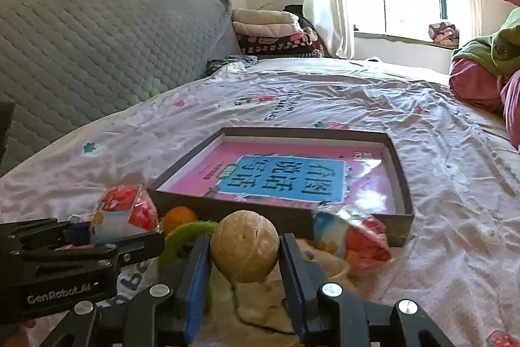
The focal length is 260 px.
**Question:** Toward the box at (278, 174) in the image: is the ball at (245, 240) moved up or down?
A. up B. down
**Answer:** A. up

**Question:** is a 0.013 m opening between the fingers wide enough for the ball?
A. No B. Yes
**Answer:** A. No

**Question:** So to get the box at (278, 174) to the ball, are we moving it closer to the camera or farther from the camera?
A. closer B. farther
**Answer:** A. closer

